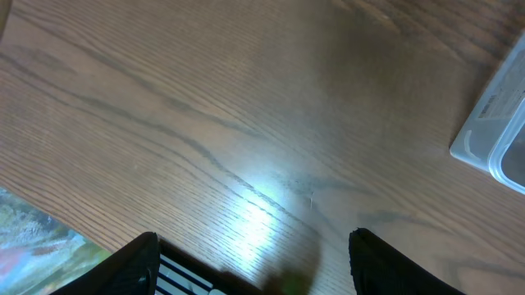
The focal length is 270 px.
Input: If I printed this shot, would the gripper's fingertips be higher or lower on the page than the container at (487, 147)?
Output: lower
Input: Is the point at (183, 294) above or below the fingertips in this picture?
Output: below
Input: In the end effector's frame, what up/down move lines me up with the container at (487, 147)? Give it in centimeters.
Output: down by 2.9 cm
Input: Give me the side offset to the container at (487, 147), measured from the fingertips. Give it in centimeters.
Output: right by 19.6 cm
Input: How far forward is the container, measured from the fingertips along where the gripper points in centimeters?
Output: about 13.8 cm
